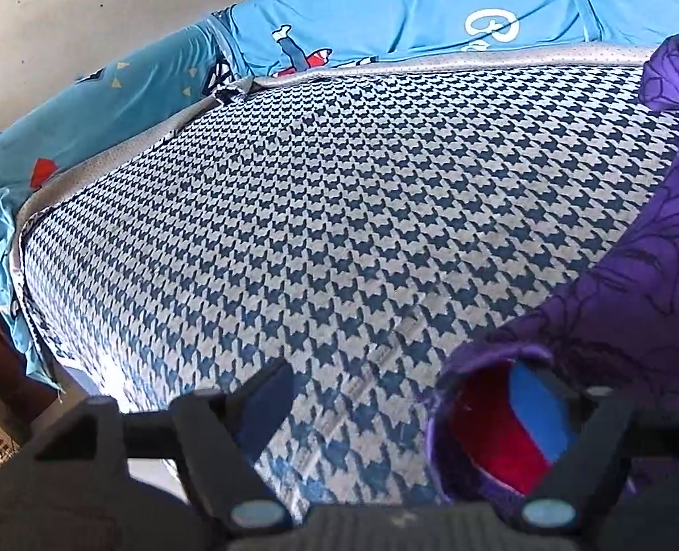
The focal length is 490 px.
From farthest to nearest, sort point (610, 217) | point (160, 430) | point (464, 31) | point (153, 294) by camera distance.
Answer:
point (464, 31)
point (153, 294)
point (610, 217)
point (160, 430)

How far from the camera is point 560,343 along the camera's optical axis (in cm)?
19.1

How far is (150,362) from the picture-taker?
0.339 metres

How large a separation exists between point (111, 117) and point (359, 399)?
29.76 inches

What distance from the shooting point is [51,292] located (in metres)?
0.534

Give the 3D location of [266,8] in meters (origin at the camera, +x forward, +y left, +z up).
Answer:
(0.805, 0.147, 0.487)

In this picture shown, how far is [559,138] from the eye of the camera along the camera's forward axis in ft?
1.183

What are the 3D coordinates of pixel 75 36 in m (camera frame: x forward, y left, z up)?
(1.077, 0.737, 0.625)

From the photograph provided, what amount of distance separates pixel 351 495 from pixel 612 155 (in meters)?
0.297

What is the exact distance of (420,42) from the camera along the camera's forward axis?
2.067 feet

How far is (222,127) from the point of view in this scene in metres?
0.716

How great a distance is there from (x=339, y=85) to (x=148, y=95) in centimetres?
38.0

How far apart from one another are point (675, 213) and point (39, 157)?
84.8 centimetres

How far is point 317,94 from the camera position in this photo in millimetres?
679

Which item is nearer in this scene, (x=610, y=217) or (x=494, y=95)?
(x=610, y=217)

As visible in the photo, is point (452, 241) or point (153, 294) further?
point (153, 294)

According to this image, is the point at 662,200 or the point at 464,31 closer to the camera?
the point at 662,200

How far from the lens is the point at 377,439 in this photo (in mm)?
212

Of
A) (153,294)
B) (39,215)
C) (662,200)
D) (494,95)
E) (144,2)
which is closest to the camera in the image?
(662,200)

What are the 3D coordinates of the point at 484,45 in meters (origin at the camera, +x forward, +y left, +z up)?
(0.567, -0.181, 0.298)

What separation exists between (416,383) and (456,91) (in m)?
0.388

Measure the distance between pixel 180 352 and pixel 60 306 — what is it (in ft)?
0.919

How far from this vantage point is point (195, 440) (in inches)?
3.27
